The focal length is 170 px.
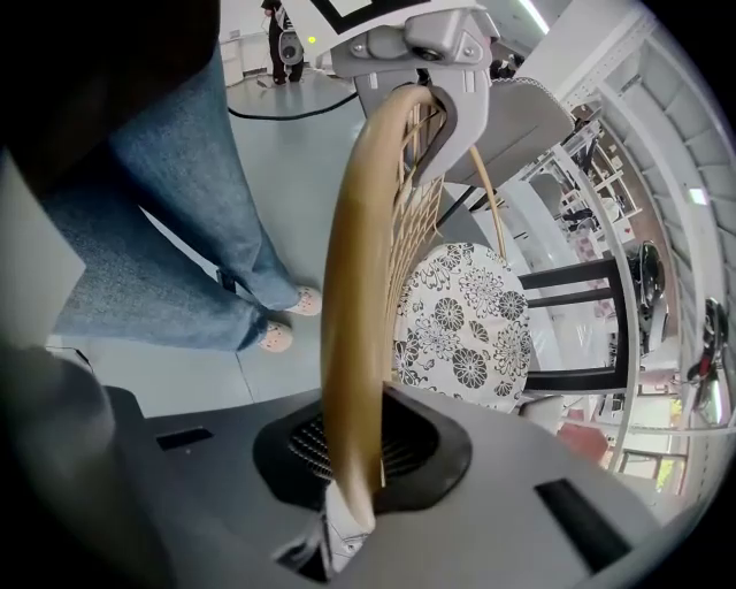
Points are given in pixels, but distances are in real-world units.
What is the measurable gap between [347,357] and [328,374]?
0.54 inches

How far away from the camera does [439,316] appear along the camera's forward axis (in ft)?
1.086

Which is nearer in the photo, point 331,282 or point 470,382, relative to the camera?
point 331,282

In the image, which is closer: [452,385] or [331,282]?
[331,282]

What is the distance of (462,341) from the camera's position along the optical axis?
331mm

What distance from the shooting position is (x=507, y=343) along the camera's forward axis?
1.195 feet

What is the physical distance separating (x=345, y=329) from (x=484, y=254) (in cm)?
39.6

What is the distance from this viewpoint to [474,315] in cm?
35.4

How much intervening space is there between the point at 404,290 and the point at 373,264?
0.797ft

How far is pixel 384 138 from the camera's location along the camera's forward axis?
7.1 cm

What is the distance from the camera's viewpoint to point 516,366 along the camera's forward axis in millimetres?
345

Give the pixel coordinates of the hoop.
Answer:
(351, 345)

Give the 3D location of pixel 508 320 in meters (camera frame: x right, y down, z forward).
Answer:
(0.355, 0.065, 0.370)

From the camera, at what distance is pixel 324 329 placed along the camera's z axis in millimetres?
73

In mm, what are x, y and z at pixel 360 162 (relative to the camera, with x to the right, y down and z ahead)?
(-4, -64, 72)

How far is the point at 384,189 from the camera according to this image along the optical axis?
0.240 feet

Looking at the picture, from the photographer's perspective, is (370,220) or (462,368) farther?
(462,368)

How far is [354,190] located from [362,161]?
17mm
